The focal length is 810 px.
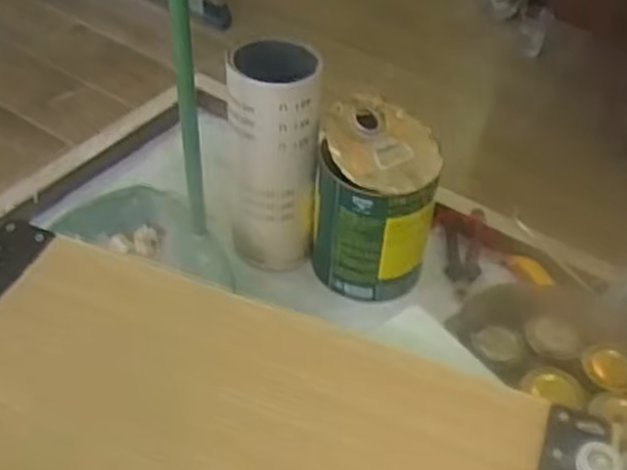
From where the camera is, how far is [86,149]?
4.067 ft

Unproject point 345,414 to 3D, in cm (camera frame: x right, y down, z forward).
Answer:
(2.2, 12.3, 55.6)

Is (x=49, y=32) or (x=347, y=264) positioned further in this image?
(x=49, y=32)

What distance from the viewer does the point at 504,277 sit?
117.4cm

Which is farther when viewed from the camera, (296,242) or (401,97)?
(401,97)

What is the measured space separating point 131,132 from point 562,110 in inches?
49.71

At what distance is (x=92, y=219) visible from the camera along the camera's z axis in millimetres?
1181

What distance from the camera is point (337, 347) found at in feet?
1.935

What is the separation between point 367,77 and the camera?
2182 millimetres

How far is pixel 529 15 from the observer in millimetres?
2320

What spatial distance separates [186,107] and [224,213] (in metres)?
0.297

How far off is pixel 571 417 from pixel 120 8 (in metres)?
1.948

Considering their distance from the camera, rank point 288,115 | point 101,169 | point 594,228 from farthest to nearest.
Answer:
point 594,228, point 101,169, point 288,115

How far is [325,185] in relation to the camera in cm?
102.9

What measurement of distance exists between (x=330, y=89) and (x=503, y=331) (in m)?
1.256

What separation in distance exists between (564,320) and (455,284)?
0.184 m

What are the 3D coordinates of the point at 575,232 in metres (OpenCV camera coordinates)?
(0.566, -0.006, 1.735)

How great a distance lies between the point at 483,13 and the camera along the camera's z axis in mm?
2418

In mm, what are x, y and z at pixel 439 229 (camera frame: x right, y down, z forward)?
(188, -8, 1202)

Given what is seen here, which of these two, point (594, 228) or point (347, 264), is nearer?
point (347, 264)

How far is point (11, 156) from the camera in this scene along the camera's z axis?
1834 millimetres

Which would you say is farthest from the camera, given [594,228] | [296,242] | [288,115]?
[594,228]

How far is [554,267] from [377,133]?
343 mm
